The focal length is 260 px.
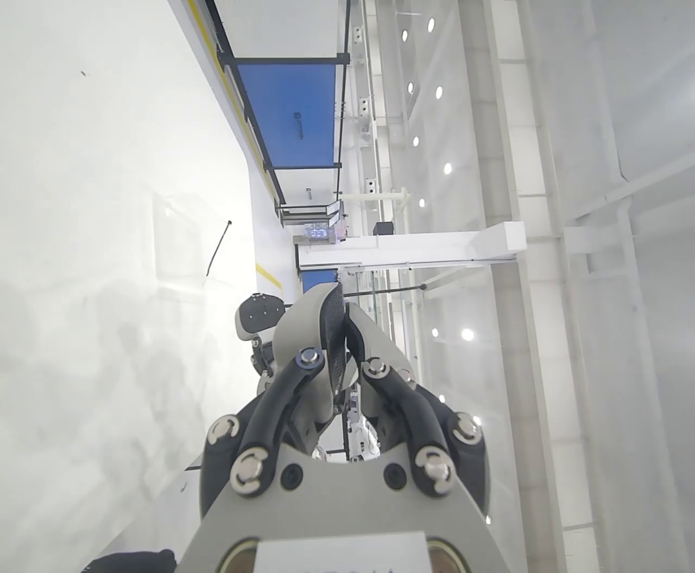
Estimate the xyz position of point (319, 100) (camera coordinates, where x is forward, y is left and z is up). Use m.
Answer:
(2.170, 0.219, 1.816)

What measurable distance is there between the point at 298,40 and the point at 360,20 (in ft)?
11.972

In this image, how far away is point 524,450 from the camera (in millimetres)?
3141

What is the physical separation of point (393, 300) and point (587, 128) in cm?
368.5

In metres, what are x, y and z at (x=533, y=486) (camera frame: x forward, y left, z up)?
(3.070, -2.440, -2.360)

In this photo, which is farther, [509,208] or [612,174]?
[509,208]

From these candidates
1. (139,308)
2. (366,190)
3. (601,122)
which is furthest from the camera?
(366,190)

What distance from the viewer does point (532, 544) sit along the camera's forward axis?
2.951 m

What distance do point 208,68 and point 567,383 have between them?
455.2cm

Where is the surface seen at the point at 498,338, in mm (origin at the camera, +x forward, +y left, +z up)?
(3450, -2177, -503)

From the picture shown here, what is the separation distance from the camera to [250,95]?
207.6cm

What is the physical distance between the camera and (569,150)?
265.0 cm

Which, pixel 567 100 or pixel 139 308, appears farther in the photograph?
pixel 567 100

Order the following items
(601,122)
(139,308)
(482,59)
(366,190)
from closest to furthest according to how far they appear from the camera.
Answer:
(139,308) < (601,122) < (482,59) < (366,190)

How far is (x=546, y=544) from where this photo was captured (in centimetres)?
288.2

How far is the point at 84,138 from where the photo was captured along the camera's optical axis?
0.183m

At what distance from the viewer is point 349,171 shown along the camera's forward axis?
4616mm

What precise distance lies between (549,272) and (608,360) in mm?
1149

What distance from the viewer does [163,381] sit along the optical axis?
0.256 meters

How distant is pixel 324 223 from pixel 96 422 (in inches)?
157.63

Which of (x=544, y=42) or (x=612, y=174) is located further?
(x=544, y=42)

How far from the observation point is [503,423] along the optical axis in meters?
3.385

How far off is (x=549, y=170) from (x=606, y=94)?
790 millimetres
